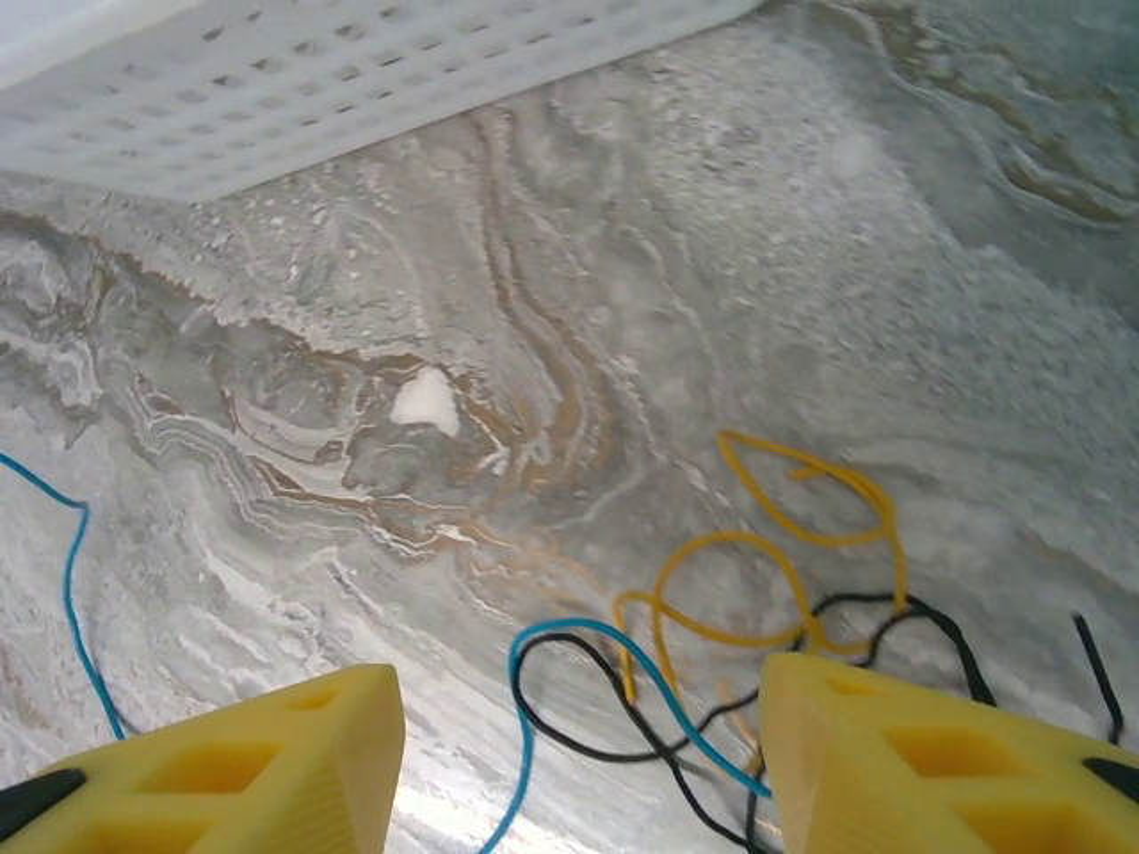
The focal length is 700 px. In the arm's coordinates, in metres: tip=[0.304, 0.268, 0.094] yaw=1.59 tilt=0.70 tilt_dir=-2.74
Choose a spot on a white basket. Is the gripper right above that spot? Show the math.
White basket: pixel (168, 98)
Spot straight below the gripper: (677, 634)
Offset right in the picture ≈ -0.091 m
Offset up in the picture ≈ 0.117 m
Picture right, in the arm's axes = (cos(yaw), sin(yaw)) = (cos(1.59), sin(1.59)) = (-0.019, 1.000)
Picture up, in the arm's axes = (-sin(yaw), cos(yaw)) = (-1.000, -0.019)
Move = offset right · picture right + offset up · picture up = -0.091 · (-0.019, 1.000) + 0.117 · (-1.000, -0.019) = (-0.115, -0.093) m
New position = tip + move = (0.304, 0.268) + (-0.115, -0.093) = (0.189, 0.175) m
Length of the move = √((-0.115)² + (-0.093)²) = 0.148 m
Lined up (within 0.02 m)? 0.148 ≥ 0.02, so no
